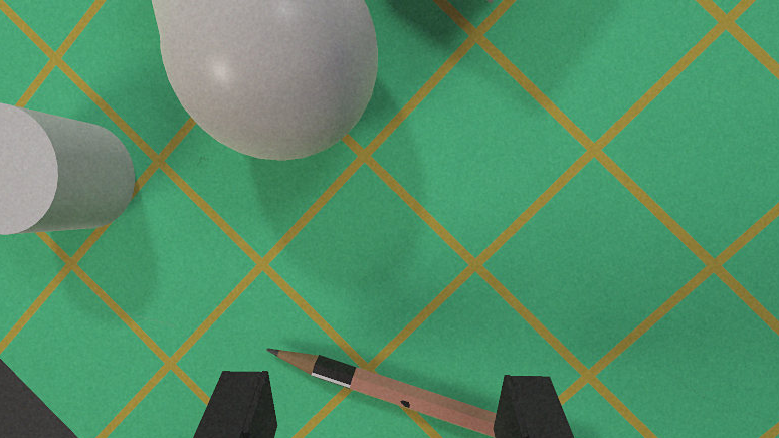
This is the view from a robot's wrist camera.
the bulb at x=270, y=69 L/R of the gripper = left
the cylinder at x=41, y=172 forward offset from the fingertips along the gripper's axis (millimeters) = 33
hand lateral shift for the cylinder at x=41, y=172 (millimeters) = 90 to the left
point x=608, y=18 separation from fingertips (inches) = 4.8
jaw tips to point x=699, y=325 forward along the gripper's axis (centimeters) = 2.3
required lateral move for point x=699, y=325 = right
